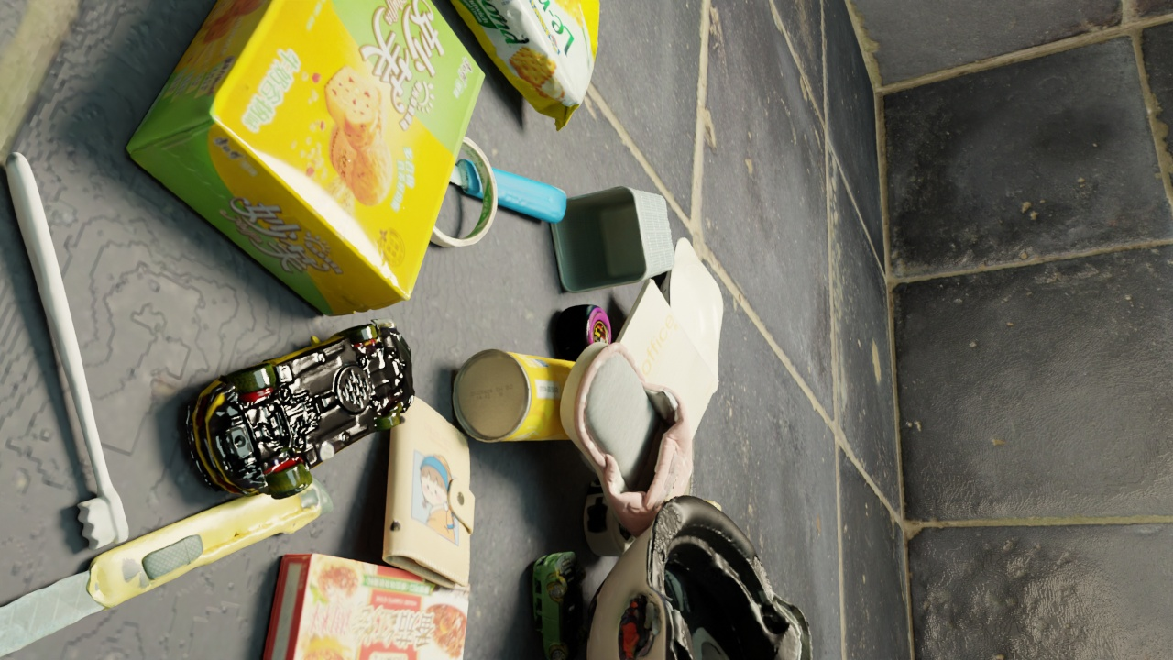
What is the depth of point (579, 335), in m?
0.770
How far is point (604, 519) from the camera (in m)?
0.783
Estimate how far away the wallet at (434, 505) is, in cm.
56.8
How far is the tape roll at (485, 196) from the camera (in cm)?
64.2
